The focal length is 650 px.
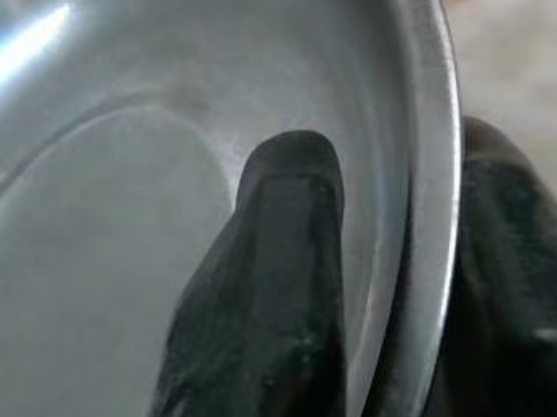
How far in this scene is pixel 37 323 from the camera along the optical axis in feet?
0.51

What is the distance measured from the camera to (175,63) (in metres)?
0.17

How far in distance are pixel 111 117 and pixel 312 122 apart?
69 mm

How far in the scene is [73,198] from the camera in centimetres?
16.8

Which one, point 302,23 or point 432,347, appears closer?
point 432,347

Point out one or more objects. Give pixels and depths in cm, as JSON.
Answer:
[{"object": "plate", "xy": [74, 279], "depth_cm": 15.4}]

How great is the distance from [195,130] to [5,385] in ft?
0.23

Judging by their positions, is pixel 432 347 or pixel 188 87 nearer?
pixel 432 347

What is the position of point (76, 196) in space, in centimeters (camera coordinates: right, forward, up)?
(-5.0, 16.7, 0.3)

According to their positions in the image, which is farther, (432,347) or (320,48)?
(320,48)

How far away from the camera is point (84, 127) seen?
0.18 metres

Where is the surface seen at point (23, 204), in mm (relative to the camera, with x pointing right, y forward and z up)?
(-68, 181, 1)

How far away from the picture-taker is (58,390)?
14.3cm

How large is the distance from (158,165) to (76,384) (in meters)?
0.05

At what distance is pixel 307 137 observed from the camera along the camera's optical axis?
89mm

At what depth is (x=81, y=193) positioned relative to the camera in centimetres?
16.7

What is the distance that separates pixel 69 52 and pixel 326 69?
95 millimetres

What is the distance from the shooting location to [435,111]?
0.250ft
